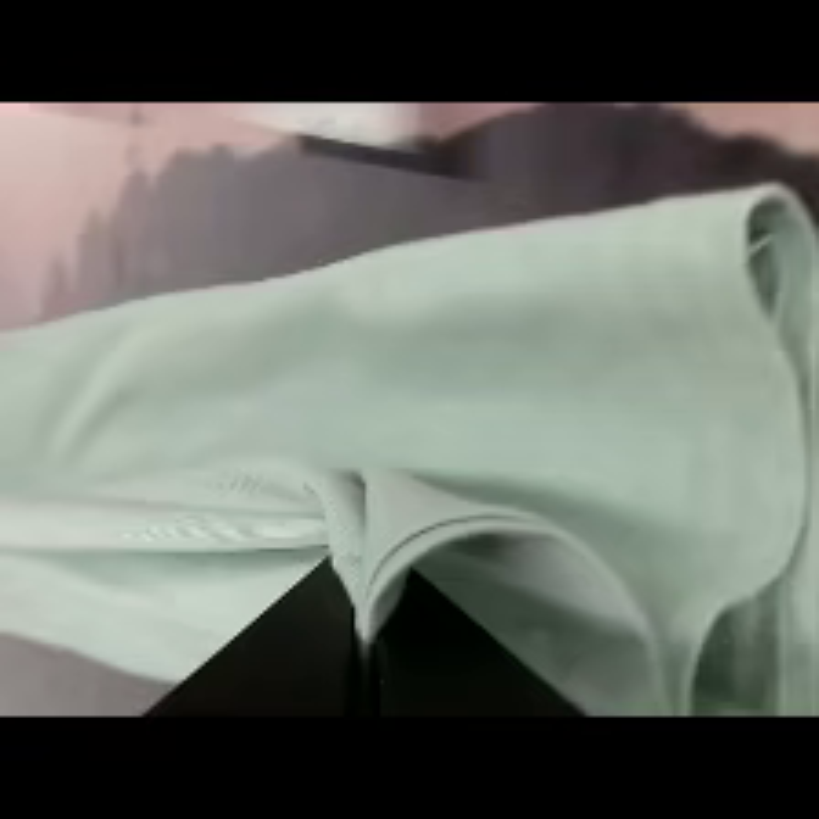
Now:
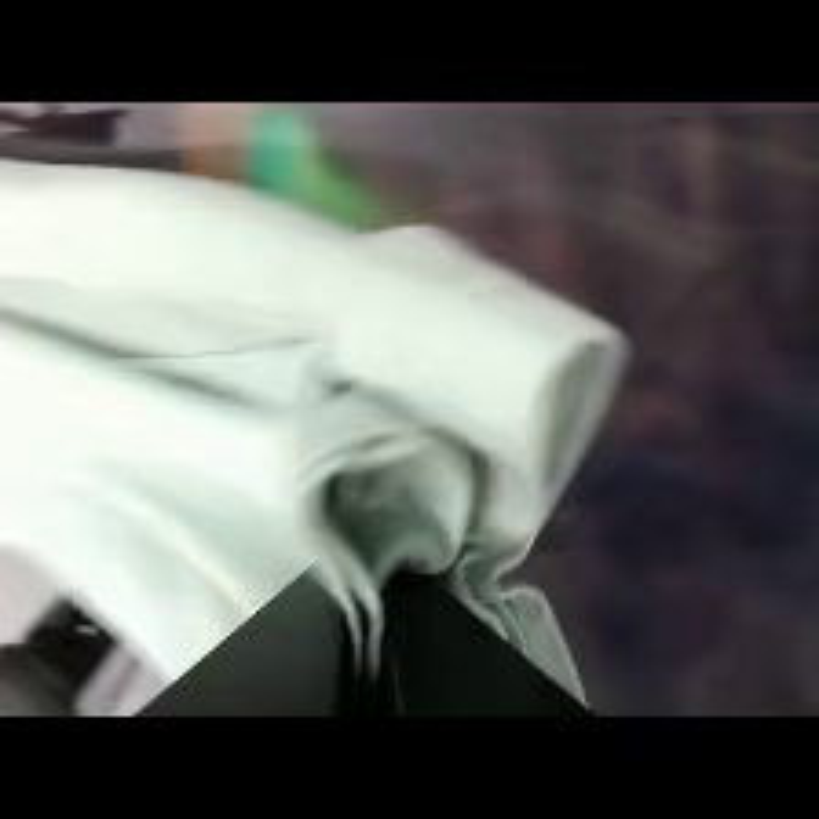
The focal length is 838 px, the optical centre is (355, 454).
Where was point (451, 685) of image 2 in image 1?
on the gripper
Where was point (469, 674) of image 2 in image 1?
on the gripper
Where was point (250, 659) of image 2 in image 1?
on the gripper
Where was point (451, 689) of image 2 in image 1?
on the gripper
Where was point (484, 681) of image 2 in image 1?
on the gripper
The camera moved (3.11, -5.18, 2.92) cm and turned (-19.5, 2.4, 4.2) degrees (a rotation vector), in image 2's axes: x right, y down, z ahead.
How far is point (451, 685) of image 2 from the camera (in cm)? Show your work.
In image 1: it moves with the camera, so can't triangulate
Depth by eye ~ 13.0 cm
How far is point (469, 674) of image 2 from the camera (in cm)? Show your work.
In image 1: it moves with the camera, so can't triangulate
Depth by eye ~ 13.2 cm
